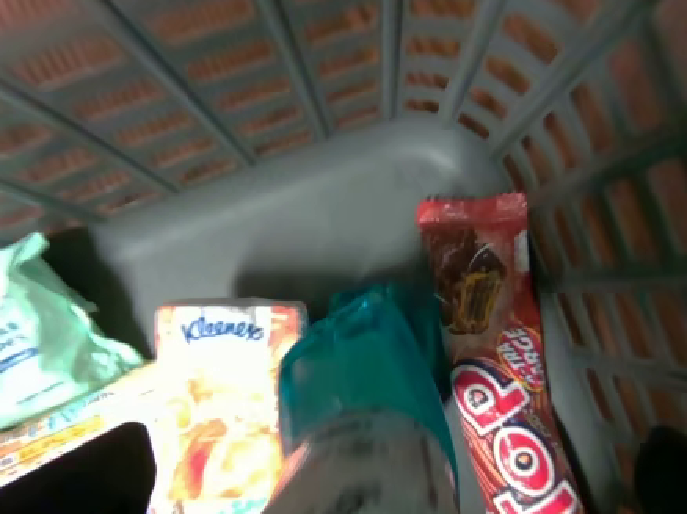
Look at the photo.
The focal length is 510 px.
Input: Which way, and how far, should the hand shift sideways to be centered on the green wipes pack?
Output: 15.9 cm left or so.
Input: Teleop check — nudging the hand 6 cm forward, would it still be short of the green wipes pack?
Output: Yep
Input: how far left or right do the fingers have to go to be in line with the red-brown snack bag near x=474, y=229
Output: Close to 3.6 cm right.
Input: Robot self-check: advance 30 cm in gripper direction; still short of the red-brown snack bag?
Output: Nope
